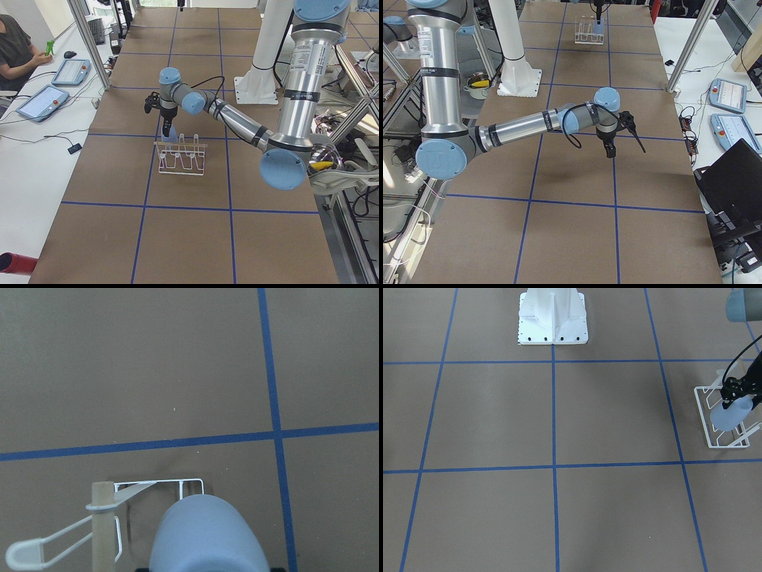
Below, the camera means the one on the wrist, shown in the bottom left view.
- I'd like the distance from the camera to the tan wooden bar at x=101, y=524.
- Around 169 mm.
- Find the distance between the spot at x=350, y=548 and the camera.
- Around 323 mm.
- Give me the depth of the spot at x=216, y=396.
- Around 348 mm.
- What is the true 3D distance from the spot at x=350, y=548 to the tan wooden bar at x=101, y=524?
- Around 299 mm.
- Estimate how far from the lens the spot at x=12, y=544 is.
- Around 345 mm.
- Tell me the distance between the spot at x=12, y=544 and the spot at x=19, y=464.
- Around 100 mm.
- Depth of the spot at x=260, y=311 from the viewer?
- Around 355 mm.
